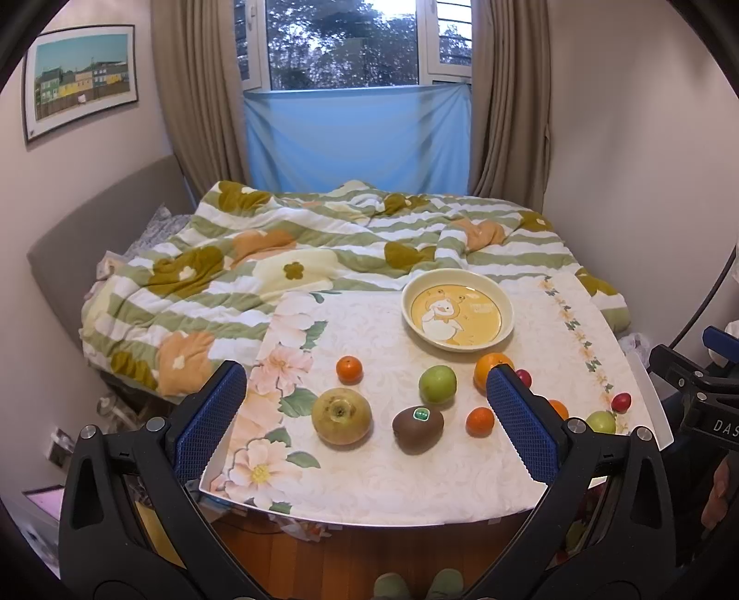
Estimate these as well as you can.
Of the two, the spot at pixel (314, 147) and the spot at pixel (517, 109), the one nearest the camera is the spot at pixel (517, 109).
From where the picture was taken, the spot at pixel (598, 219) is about 35 inches away.
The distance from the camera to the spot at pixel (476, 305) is 19 inches.
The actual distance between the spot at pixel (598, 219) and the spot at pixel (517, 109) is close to 29 inches.
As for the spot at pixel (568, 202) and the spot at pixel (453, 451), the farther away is the spot at pixel (568, 202).
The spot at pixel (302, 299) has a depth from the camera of 21 inches.
